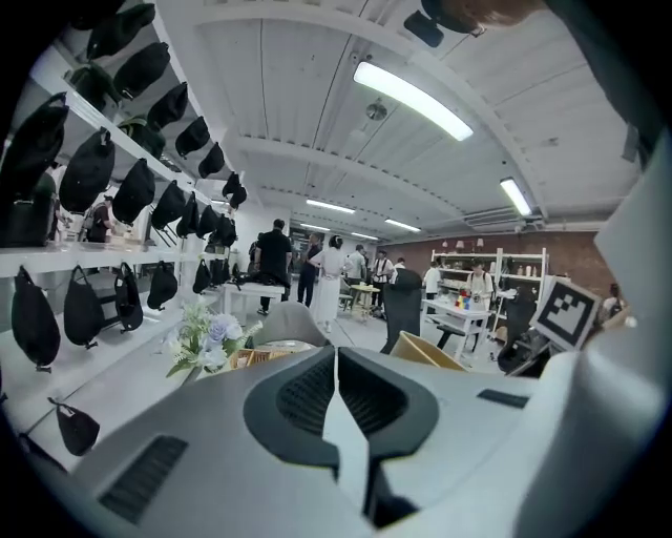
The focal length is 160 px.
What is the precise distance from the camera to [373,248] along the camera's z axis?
18.470ft

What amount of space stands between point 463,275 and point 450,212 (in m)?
1.70

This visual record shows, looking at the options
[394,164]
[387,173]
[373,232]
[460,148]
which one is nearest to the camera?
[460,148]

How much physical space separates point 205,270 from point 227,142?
196.7 centimetres

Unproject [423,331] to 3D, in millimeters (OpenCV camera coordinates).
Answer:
(1875, 1307, 2963)

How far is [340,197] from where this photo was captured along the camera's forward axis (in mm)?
4087

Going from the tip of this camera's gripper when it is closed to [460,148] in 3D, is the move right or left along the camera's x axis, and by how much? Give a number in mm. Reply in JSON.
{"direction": "right", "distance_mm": 1722}

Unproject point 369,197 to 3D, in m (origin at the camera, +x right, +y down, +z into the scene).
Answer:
(0.881, -1.856, 3.797)

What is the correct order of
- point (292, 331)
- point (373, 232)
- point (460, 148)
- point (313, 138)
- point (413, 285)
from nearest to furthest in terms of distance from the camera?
1. point (292, 331)
2. point (413, 285)
3. point (460, 148)
4. point (313, 138)
5. point (373, 232)

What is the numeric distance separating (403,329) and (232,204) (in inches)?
81.36

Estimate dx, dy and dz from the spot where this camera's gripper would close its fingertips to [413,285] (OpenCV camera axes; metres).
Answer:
(0.650, 0.079, 1.135)

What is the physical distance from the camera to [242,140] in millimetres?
1929

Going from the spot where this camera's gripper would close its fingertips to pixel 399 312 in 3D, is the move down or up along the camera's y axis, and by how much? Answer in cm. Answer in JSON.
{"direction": "down", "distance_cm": 28.8}

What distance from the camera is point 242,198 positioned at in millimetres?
1495

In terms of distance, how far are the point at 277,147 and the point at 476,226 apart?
15.310 ft

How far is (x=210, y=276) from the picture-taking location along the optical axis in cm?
111.0

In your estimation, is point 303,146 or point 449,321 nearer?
point 449,321

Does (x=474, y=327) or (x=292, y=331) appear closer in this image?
(x=292, y=331)

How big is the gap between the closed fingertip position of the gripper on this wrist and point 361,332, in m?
2.83

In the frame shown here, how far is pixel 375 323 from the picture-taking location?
3255mm

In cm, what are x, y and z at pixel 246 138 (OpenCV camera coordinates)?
(-142.7, -212.8, 193.0)

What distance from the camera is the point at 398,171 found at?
2523mm

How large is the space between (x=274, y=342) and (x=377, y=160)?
2.91 metres

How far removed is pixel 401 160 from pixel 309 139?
150.9 centimetres

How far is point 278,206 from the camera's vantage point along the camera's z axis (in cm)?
502.6

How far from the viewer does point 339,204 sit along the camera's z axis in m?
4.62

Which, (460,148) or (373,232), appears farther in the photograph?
(373,232)
